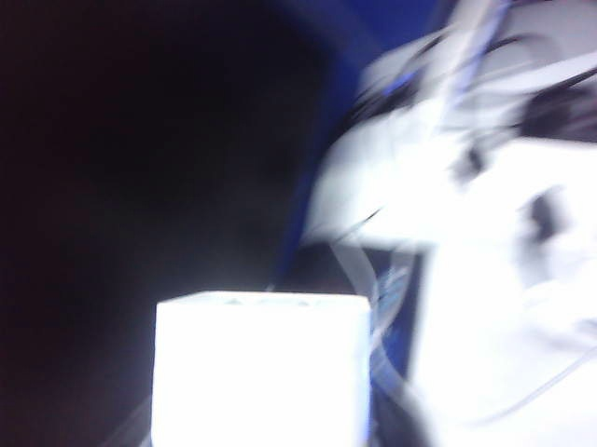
Checking: how far is pixel (x=389, y=292) from my camera right now? (Unit: inches) Tell me briefly.
17.7 in.
Estimate depth: pixel (x=270, y=56). (Unit: inches) Tell me briefly.
The camera is 15.9 in from pixel (x=270, y=56).
How much distance lies between pixel (x=389, y=292) and pixel (x=537, y=206), point to point? (Unit: inches) Tell me briefly.
Roughly 6.6 in.
Which is nearer to us in this shot, pixel (x=92, y=197) or pixel (x=537, y=206)? Tell me briefly.
Pixel (x=92, y=197).
So how far away from us is pixel (x=505, y=351) in this picture? (Unit: inches) Tell me briefly.
That's 14.0 in.
Along the viewing direction, how far away is pixel (x=273, y=208)? (Unit: inches) Tell me briefly.
Looks like 15.6 in.
distance from pixel (x=270, y=56) to pixel (x=505, y=351)? (Unit: inches) Tell me briefly.
13.2 in or so.
